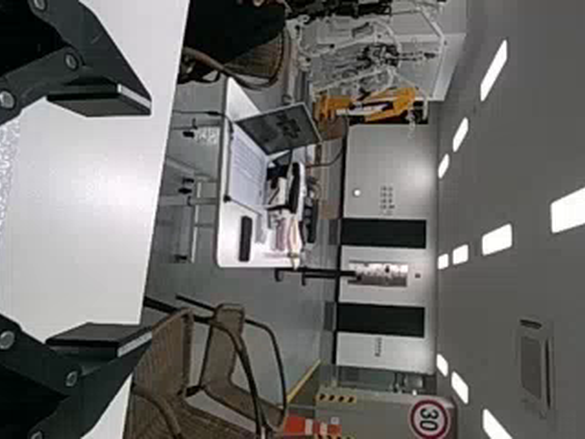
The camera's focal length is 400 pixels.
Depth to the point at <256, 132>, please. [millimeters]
Approx. 1366 mm.
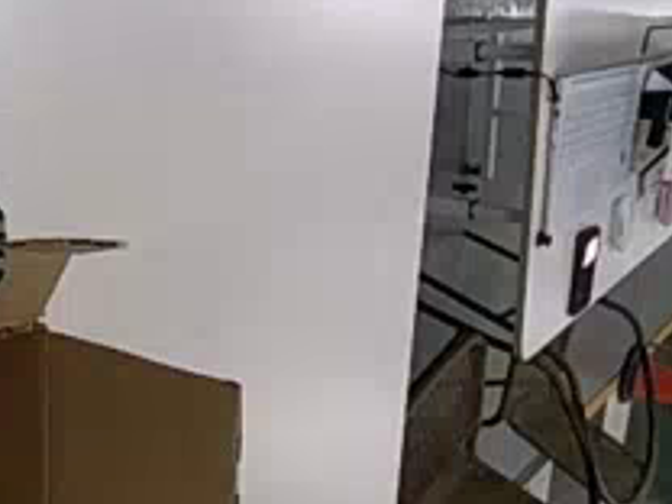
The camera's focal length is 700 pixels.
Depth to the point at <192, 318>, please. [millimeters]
Approx. 414 mm.
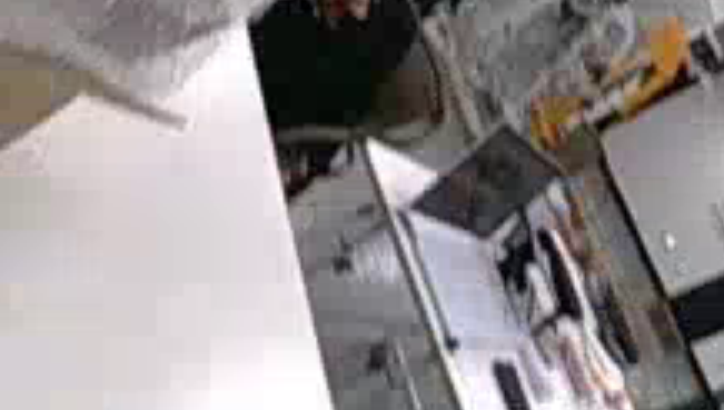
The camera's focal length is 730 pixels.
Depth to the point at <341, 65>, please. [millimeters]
Approx. 1492 mm.
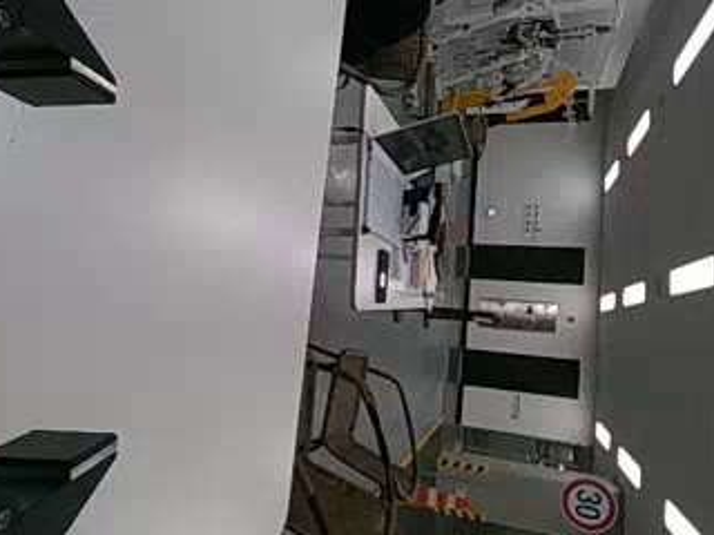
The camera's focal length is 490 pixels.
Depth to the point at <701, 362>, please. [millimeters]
Approx. 4362 mm.
